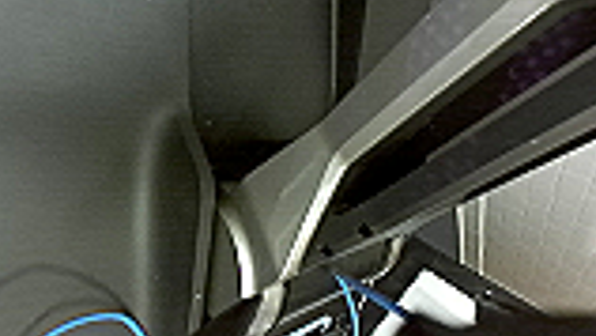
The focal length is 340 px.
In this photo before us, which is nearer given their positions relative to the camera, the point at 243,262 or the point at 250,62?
the point at 243,262

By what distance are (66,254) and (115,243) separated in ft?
0.098

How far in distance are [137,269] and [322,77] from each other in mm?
261

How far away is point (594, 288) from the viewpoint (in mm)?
1286

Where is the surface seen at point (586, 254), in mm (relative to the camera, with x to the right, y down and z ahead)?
(1044, 314, 1195)

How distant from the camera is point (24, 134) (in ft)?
0.649

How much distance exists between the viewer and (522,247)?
143.2cm

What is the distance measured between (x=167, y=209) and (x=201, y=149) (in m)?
0.051

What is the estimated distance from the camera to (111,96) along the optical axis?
0.222m

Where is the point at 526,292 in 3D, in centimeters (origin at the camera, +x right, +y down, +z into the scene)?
(114.5, 62.5, 165.5)

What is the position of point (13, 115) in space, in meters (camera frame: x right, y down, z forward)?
(-0.161, -0.030, 0.193)

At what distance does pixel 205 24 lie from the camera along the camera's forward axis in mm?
284

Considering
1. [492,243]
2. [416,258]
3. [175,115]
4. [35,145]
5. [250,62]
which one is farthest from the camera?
[492,243]

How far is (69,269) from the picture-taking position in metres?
0.230

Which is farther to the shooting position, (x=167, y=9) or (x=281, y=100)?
(x=281, y=100)

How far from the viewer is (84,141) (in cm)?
21.8

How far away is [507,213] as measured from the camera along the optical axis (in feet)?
4.464

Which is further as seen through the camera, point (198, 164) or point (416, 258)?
point (416, 258)

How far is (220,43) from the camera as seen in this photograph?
0.967ft

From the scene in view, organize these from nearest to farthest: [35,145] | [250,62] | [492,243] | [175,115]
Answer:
1. [35,145]
2. [175,115]
3. [250,62]
4. [492,243]

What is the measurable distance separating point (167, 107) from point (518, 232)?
155.4cm

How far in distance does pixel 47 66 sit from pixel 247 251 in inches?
6.48

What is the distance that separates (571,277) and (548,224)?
1.024ft
